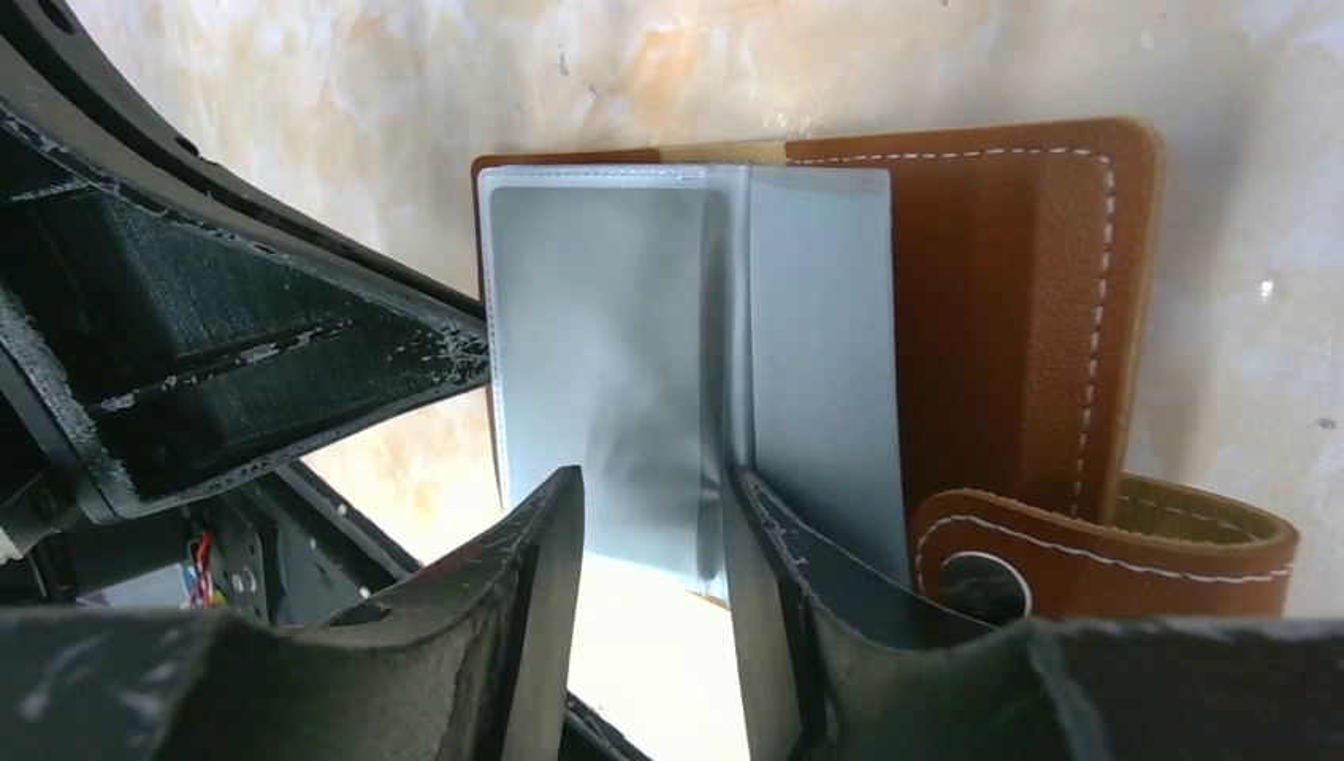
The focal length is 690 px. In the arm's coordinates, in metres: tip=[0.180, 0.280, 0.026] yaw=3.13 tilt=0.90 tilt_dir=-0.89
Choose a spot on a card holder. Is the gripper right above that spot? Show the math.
Card holder: at (1024, 198)
Where the gripper would land: (660, 476)
Gap right in the image ≈ 0.065 m
Gap up in the image ≈ 0.058 m
Image right, in the arm's axes = (cos(yaw), sin(yaw)) = (cos(3.13), sin(3.13)) = (-1.000, 0.012)
Image up, in the arm's axes = (-sin(yaw), cos(yaw)) = (-0.012, -1.000)
Move = gap right · image right + gap up · image up = 0.065 · (-1.000, 0.012) + 0.058 · (-0.012, -1.000) = (-0.066, -0.057) m
New position = tip + move = (0.180, 0.280) + (-0.066, -0.057) = (0.114, 0.223) m
Distance to move = √((-0.066)² + (-0.057)²) = 0.087 m
Lined up (within 0.02 m)? 0.087 ≥ 0.02, so no
